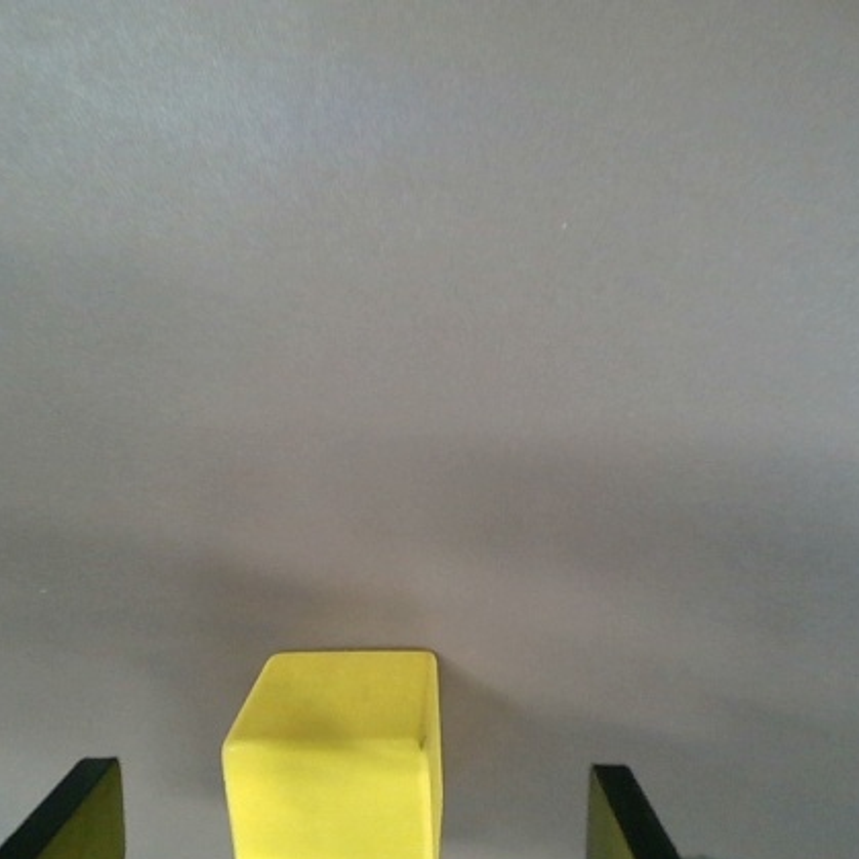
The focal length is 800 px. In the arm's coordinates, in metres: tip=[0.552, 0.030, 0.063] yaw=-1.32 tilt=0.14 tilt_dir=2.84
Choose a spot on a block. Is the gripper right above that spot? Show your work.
Block: at (335, 784)
Where the gripper would land: (378, 711)
Offset right in the picture ≈ -0.009 m
Offset up in the picture ≈ -0.012 m
Picture right, in the arm's axes = (cos(yaw), sin(yaw)) = (cos(-1.32), sin(-1.32)) = (0.248, -0.969)
Picture up, in the arm's axes = (-sin(yaw), cos(yaw)) = (0.969, 0.248)
Move = offset right × picture right + offset up × picture up = -0.009 × (0.248, -0.969) + (-0.012) × (0.969, 0.248) = (-0.014, 0.006) m
Target = tip + move = (0.552, 0.030) + (-0.014, 0.006) = (0.538, 0.036) m
Distance to move = √((-0.014)² + 0.006²) = 0.015 m
Lined up (within 0.02 m)? 0.015 < 0.02, so yes
